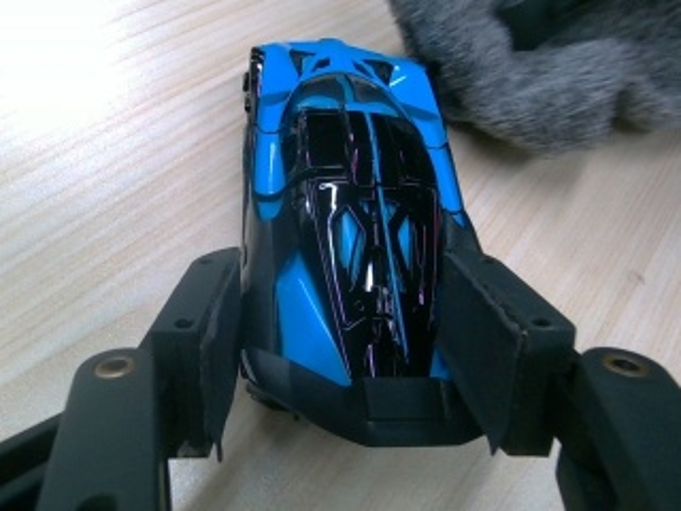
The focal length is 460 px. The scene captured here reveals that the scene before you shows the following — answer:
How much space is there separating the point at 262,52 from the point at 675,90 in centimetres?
15.1

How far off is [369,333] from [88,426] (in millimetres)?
54

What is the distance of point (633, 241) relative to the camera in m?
0.182

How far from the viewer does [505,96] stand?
0.168 meters

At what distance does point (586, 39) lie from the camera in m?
0.171

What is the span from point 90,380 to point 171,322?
14mm

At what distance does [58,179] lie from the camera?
0.141 m

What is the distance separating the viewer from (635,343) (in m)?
0.158

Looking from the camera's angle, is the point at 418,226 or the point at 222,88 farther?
the point at 222,88

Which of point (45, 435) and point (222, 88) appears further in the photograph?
point (222, 88)

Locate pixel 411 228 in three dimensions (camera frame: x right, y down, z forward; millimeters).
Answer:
(15, -6, 104)

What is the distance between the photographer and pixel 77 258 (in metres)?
0.129

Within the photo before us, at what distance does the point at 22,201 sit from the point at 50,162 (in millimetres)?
17

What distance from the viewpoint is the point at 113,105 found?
162 mm

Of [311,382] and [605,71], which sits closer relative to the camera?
[311,382]

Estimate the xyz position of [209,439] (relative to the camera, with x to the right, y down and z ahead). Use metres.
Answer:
(-0.021, 0.030, 0.073)

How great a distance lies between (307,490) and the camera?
0.113m
